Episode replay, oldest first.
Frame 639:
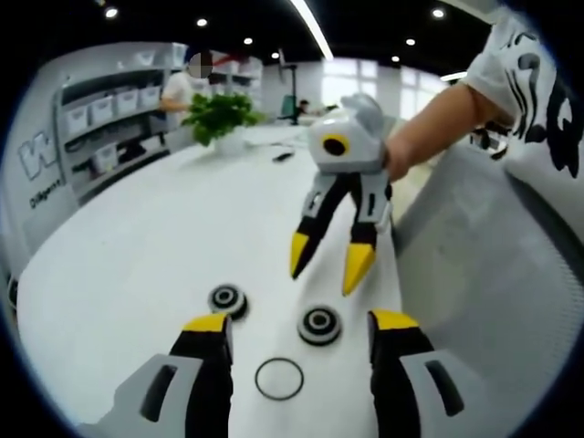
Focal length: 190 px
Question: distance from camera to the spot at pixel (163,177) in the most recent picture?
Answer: The camera is 0.615 m from the spot at pixel (163,177) in the most recent picture.

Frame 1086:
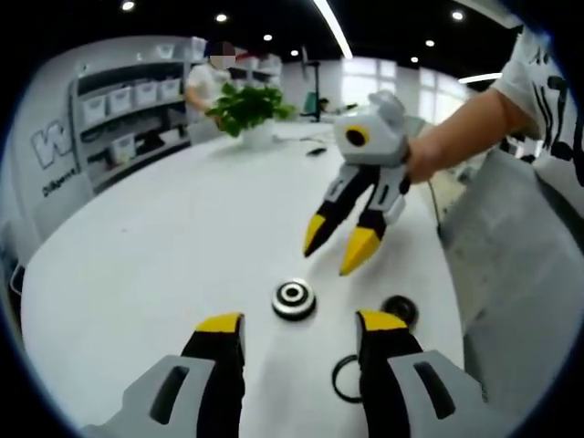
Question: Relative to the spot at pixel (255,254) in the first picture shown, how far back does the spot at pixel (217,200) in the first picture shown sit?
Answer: About 0.143 m.

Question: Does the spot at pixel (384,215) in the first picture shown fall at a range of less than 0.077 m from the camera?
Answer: no

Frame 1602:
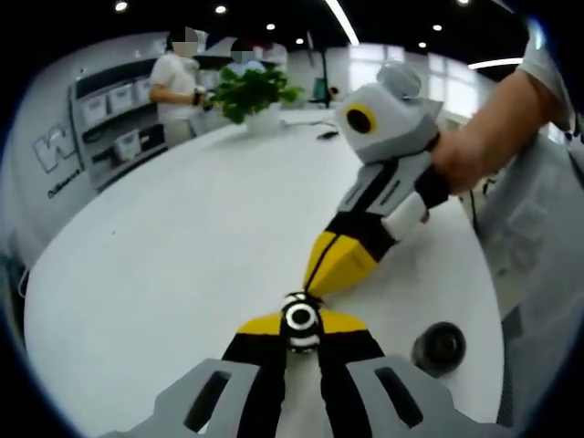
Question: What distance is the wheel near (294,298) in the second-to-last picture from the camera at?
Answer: 0.170 m or so.

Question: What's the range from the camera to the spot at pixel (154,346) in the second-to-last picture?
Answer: Estimated at 0.127 m.

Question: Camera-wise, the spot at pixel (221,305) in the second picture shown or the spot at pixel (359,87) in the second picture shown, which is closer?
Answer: Should be the spot at pixel (221,305) in the second picture shown.

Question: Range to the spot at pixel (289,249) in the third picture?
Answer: That's 0.199 m.

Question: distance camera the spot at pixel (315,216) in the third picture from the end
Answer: About 0.209 m from the camera.

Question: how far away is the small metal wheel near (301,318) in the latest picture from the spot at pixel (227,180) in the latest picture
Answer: It's about 0.318 m.

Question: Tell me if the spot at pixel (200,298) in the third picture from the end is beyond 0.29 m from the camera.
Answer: no

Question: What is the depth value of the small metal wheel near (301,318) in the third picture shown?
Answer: 0.122 m from the camera.

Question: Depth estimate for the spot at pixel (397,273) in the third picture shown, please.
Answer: The camera is 0.159 m from the spot at pixel (397,273) in the third picture shown.

